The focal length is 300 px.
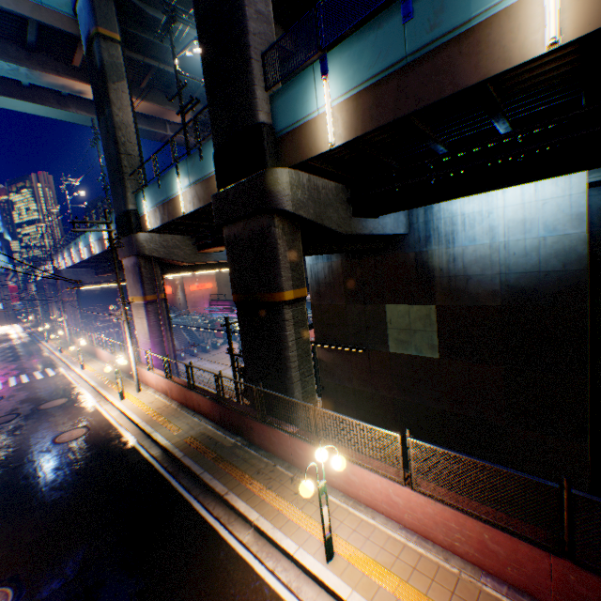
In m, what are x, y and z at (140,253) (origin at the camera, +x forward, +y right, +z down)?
(19.84, -10.57, -3.13)

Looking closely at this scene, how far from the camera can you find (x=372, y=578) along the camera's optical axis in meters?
5.65

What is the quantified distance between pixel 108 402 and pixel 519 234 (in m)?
22.1

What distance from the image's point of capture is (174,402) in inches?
582

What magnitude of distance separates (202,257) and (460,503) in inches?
841

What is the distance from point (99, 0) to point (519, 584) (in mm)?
31579

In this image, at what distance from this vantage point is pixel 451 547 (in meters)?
5.92

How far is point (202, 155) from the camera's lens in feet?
45.3

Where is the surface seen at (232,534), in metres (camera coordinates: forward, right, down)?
(7.20, -1.63, 5.62)

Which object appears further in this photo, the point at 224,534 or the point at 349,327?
the point at 349,327

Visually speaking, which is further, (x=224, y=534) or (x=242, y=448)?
(x=242, y=448)

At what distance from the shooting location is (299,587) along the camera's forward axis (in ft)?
19.2

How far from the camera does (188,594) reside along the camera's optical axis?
19.5 ft

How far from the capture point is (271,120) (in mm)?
10508

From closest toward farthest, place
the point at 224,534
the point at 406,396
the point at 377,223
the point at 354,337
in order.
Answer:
the point at 224,534, the point at 377,223, the point at 406,396, the point at 354,337

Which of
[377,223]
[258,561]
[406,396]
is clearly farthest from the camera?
[406,396]

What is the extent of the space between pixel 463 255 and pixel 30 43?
33425 mm

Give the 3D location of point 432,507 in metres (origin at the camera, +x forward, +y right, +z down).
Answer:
(6.06, 2.66, 4.17)

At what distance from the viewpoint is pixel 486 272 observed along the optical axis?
14.5 meters

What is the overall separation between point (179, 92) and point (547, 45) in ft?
51.7

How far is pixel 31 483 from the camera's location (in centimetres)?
1009

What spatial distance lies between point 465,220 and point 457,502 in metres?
12.9

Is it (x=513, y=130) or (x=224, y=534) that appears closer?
(x=224, y=534)
